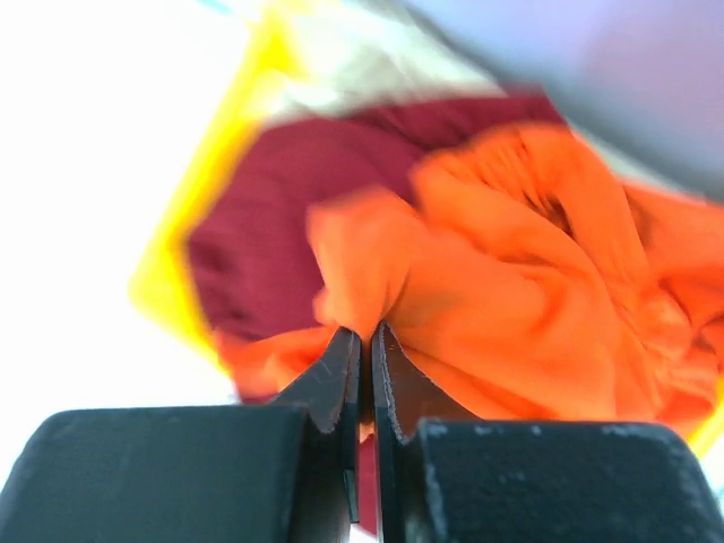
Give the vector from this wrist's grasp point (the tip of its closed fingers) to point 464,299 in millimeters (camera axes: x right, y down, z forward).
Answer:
(35, -10, 12)

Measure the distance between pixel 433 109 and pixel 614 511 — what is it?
26.8cm

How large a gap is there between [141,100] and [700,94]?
39.6cm

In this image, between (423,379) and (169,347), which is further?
(169,347)

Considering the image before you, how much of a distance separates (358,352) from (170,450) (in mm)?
84

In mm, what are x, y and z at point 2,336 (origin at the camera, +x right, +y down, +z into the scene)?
(-340, 53, 405)

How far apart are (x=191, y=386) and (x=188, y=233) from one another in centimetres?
15.3

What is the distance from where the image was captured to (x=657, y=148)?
0.847ft

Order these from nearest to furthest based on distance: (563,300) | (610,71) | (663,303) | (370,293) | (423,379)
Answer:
(423,379) < (370,293) < (563,300) < (610,71) < (663,303)

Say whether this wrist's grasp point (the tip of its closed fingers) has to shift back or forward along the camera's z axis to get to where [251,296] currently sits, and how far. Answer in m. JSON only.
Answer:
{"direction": "forward", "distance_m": 0.127}

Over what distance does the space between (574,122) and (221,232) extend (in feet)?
0.738

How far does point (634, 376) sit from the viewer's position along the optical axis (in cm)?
26.4

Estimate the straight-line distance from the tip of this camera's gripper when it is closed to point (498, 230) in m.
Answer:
0.100

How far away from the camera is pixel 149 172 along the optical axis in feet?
1.210

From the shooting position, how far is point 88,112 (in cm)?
37.4

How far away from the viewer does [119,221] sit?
1.236 feet

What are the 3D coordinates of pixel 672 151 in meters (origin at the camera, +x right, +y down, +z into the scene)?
(0.176, -0.074, 0.257)

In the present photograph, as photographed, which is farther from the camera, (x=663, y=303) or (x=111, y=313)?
(x=111, y=313)

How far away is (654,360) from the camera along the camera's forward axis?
0.870ft

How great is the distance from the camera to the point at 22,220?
1.288 feet

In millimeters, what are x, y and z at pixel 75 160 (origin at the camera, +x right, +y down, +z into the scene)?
(-255, -102, 380)

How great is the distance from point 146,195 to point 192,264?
0.125 meters

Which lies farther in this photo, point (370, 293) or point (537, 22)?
point (537, 22)

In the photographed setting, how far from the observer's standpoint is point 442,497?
3.1 centimetres

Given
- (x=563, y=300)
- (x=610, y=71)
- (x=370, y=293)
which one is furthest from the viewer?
(x=610, y=71)

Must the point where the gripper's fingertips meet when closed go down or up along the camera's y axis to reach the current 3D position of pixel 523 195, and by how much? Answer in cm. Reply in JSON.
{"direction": "up", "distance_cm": 6.5}

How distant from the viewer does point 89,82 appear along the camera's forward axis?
0.372 metres
